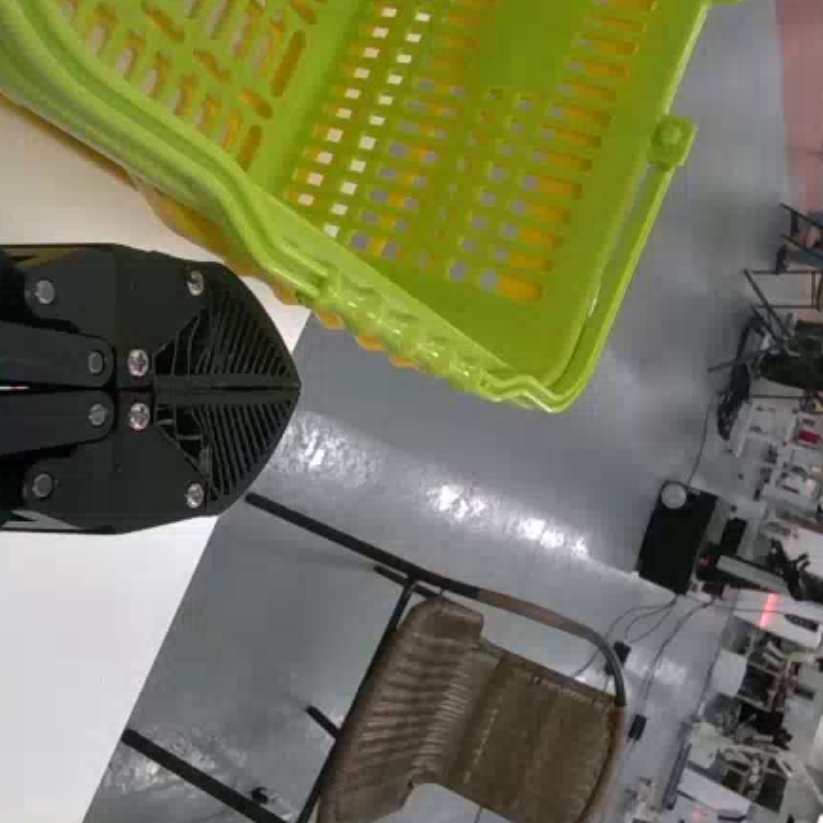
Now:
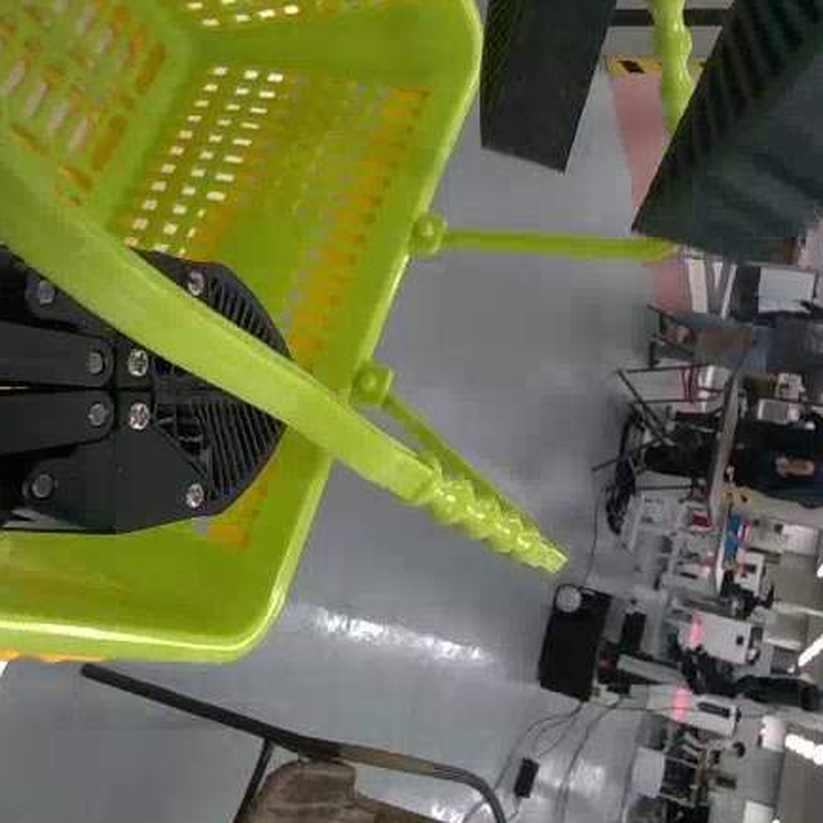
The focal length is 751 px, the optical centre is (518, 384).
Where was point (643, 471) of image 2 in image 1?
[758, 377]
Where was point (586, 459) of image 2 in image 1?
[705, 362]
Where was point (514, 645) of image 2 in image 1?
[617, 536]
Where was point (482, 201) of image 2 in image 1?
hidden
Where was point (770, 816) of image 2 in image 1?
out of view
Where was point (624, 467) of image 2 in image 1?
[741, 371]
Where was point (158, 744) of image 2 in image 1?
[303, 577]
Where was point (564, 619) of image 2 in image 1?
[667, 514]
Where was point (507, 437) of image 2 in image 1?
[629, 328]
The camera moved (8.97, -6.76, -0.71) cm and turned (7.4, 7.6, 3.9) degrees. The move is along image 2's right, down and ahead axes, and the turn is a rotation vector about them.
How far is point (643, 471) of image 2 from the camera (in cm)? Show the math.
Match in image 1: (758, 377)
Lens distortion: small
Without the rotation = (758, 377) rotated by (-7.4, -7.6, -3.9) degrees = (655, 461)
Shift in x = 655 - 643 = 12 px
Pixels from centre = 655 - 518 = 137 px
Depth = (focal length · move right - pixels from centre · move ahead) / shift = (751 · 8.97 - 137 · (-0.71)) / 12 = (6736.47 - (-97.27)) / 12 = 6833.74 / 12 = 569.5 cm
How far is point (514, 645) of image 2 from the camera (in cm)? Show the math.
Match in image 1: (617, 536)
Lens distortion: small
Without the rotation = (617, 536) rotated by (-7.4, -7.6, -3.9) degrees = (532, 634)
Shift in x = 532 - 514 = 18 px
Pixels from centre = 532 - 518 = 14 px
Depth = (focal length · move right - pixels from centre · move ahead) / shift = (751 · 8.97 - 14 · (-0.71)) / 18 = (6736.47 - (-9.94)) / 18 = 6746.41 / 18 = 374.8 cm
